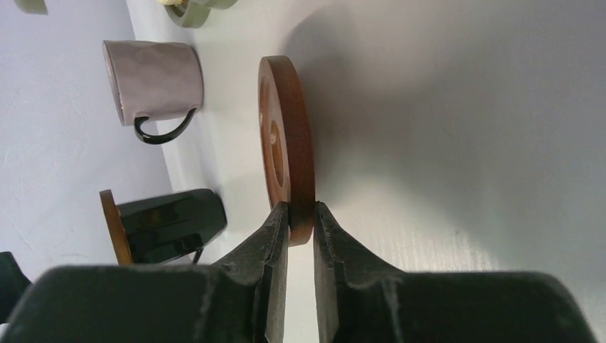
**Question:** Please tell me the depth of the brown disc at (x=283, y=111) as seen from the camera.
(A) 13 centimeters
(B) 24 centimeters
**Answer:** A

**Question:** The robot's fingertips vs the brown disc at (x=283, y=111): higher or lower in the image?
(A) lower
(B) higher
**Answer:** A

